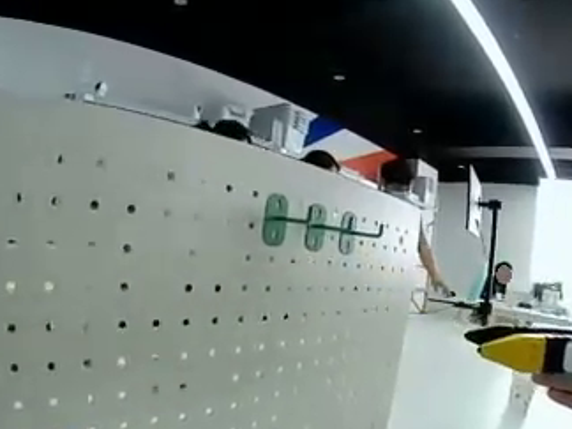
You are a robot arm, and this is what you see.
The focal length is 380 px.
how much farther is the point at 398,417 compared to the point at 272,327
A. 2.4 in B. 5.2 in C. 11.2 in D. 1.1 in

C

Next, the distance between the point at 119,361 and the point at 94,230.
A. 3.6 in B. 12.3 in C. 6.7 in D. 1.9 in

A

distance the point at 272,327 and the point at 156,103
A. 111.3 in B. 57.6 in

A

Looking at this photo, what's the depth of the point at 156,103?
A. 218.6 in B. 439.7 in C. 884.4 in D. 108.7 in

D

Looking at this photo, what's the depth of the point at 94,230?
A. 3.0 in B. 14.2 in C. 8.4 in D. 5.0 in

C

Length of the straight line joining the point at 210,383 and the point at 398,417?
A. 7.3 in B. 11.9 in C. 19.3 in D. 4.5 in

C

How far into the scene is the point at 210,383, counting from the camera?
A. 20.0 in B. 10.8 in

B

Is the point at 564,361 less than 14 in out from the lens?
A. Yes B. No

A

